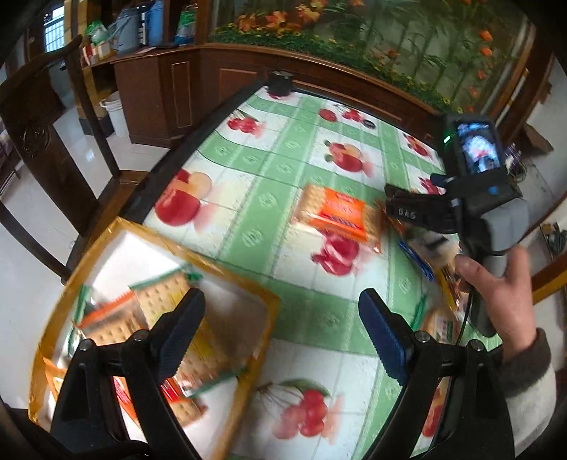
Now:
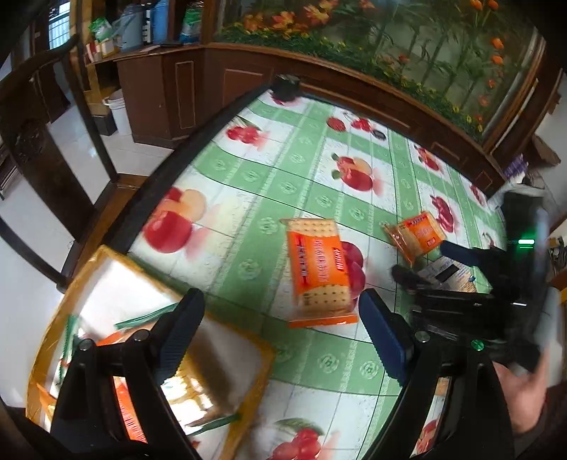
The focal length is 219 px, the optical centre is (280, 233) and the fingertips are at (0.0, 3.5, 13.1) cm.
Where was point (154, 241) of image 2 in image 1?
[164, 216]
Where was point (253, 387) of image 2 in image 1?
[258, 344]
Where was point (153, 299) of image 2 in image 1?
[165, 265]
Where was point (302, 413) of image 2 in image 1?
[306, 372]
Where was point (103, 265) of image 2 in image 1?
[117, 237]
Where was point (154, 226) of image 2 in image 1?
[164, 203]
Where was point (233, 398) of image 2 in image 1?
[240, 353]
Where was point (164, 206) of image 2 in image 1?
[174, 185]
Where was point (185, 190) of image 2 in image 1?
[192, 173]
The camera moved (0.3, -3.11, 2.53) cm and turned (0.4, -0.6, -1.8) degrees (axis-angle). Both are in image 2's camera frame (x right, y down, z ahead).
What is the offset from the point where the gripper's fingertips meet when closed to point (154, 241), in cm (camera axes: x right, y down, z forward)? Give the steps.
Same point in image 1: (164, 216)
Lens distortion: too large to triangulate
Estimated depth ≈ 20.3 cm
Right of the camera ≈ -13.4 cm
Down from the camera ≈ 0.8 cm
Offset = (right, down, depth) - fingertips = (-13.4, 0.8, 20.3) - (0.0, 3.5, 13.1) = (-13.4, -2.7, 7.2) cm
Between the fingers? no
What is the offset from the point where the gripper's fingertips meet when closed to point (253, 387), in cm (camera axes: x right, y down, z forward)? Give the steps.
Same point in image 1: (258, 344)
Lens distortion: too large to triangulate
Estimated depth ≈ 13.1 cm
Right of the camera ≈ -2.1 cm
Down from the camera ≈ 11.4 cm
Offset = (right, down, depth) - fingertips = (-2.1, 11.4, 13.1) - (0.0, 3.5, 13.1) = (-2.1, 7.9, 0.0) cm
Between the fingers? no
